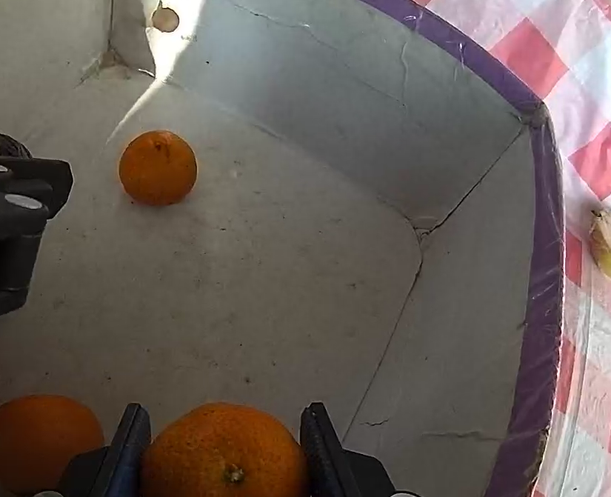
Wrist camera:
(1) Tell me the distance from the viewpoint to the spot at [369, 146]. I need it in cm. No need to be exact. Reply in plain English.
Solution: The spot at [369, 146] lies at roughly 25 cm from the camera.
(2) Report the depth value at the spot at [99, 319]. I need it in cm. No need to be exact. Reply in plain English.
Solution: The camera sees the spot at [99, 319] at a depth of 19 cm.
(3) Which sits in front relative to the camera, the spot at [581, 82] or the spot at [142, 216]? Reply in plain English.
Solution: In the comparison between the spot at [581, 82] and the spot at [142, 216], the closer to the camera is the spot at [142, 216].
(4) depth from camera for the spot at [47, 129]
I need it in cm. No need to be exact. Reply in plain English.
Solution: The camera is separated from the spot at [47, 129] by 23 cm.
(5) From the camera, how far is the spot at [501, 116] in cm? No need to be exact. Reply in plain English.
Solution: The spot at [501, 116] lies at roughly 20 cm from the camera.
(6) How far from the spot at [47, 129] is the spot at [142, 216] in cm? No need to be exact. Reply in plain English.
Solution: From the spot at [142, 216] to the spot at [47, 129] it is 9 cm.
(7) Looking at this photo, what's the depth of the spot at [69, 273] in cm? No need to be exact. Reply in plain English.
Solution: The distance between the camera and the spot at [69, 273] comes out to 19 cm.
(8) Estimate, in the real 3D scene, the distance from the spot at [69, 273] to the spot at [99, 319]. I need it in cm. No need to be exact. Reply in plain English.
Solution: A string stretched from the spot at [69, 273] to the spot at [99, 319] would measure 3 cm.
